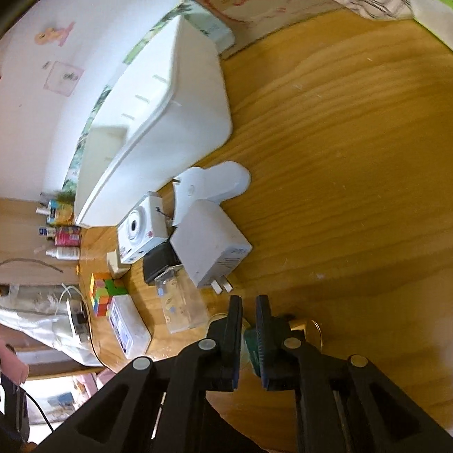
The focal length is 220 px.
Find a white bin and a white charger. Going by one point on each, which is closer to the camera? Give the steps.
White bin: at (164, 117), depth ≈ 13.0 cm
White charger: at (208, 244), depth ≈ 16.1 cm
Comparison: 13.0 < 16.1
Answer: white bin
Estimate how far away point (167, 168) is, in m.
0.207
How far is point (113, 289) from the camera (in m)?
0.293
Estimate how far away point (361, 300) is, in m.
0.125
